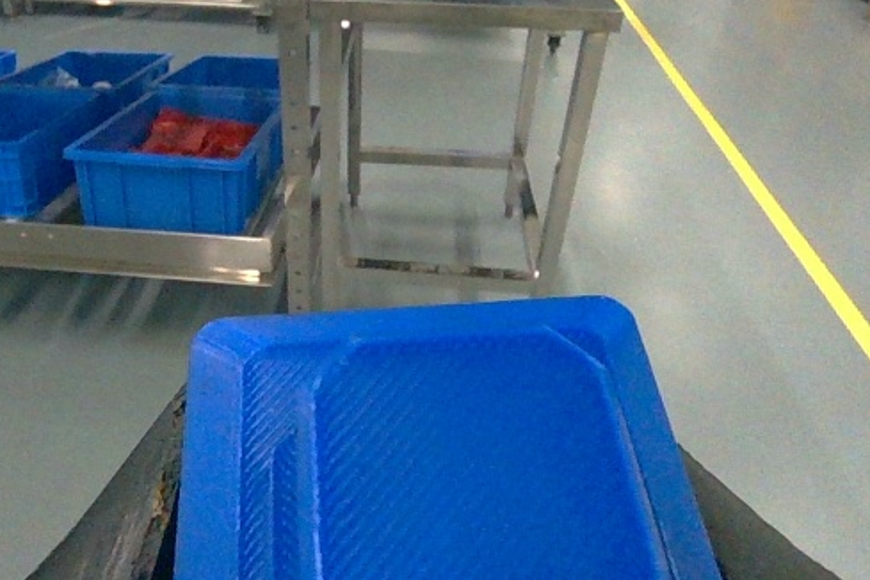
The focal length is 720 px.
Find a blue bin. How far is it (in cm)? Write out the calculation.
Location: (461, 472)
Opposite edges: (184, 470), (684, 470)
Apparent size = 684 - 184 = 500 px
Real size ~ 4.7 cm
Depth = focal length * real size / apparent size = 720 * 4.7 / 500 = 6.8 cm
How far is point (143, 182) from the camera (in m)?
1.37
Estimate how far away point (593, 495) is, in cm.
6.4
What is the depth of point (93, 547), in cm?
6.6
